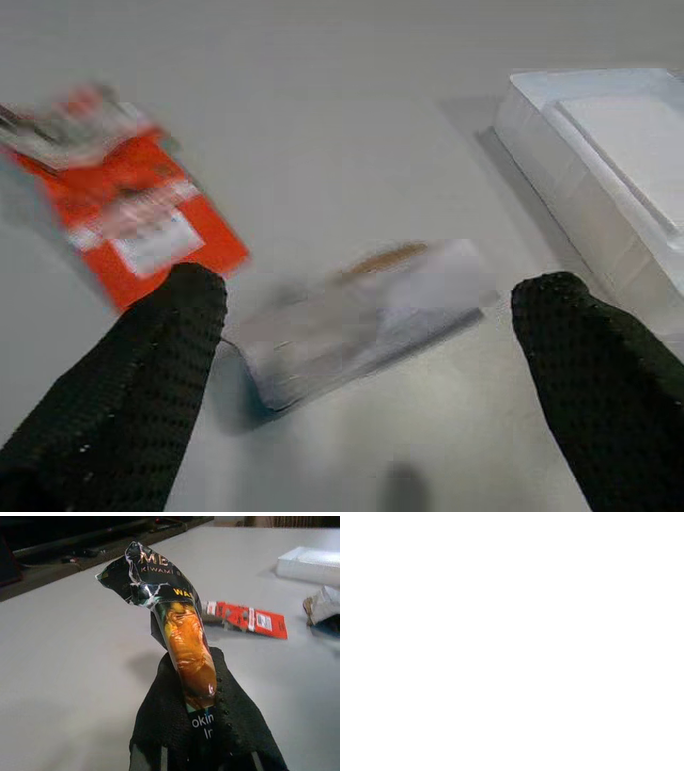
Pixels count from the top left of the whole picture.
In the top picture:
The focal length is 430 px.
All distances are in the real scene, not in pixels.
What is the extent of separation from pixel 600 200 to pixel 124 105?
0.239 metres

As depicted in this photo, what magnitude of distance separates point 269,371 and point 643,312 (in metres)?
0.135

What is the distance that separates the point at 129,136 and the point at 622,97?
0.823ft

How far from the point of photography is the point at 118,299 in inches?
6.18

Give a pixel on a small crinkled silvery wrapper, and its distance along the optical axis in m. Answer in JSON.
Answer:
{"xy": [358, 314], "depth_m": 0.153}

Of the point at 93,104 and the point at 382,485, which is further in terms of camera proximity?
the point at 93,104

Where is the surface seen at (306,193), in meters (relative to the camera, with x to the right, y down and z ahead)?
(-0.016, -0.028, 0.208)

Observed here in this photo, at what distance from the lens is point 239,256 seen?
0.588 feet

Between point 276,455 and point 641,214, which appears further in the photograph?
point 641,214

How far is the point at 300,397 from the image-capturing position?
0.144m

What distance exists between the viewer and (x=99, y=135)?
0.661 feet

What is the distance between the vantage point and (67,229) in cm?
16.5

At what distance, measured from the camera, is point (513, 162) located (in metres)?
0.233

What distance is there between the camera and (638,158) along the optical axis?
0.189m

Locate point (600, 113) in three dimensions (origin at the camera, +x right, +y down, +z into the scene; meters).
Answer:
(0.128, -0.068, 0.211)

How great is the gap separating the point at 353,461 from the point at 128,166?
152 mm

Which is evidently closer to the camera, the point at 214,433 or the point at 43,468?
the point at 43,468

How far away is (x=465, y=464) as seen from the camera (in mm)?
137
